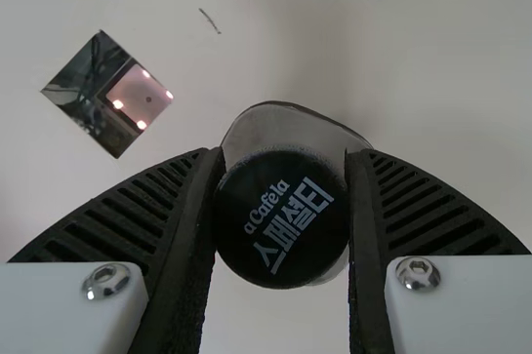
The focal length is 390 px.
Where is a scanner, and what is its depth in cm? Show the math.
Location: (108, 92)
Edges: (71, 59), (144, 129)
Size in pixels = sqrt((144 - 71)**2 + (129 - 59)**2) = 101 px
Real size ~ 7.0 cm
Depth = focal length * real size / size in pixels = 390 * 7.0 / 101 = 27.0 cm
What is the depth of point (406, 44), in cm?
27.1
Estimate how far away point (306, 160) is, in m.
0.099
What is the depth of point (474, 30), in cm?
27.3
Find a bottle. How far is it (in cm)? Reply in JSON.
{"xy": [282, 218], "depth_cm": 10.1}
